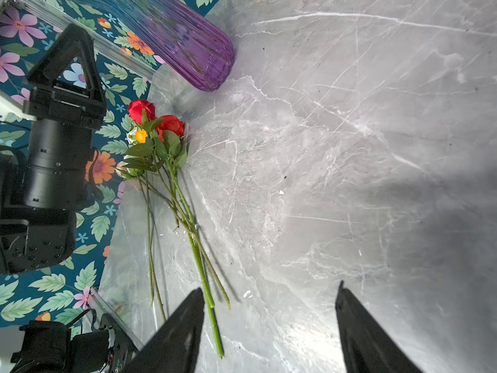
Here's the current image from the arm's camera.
- Which direction, left or right, aligns the end effector with the vase?
- left
- Tell me the distance between the camera and the vase.
- 34.0 centimetres
- How much up or down, in end-effector terms, separates the jaws' aim from the vase?
- 12.9 centimetres up
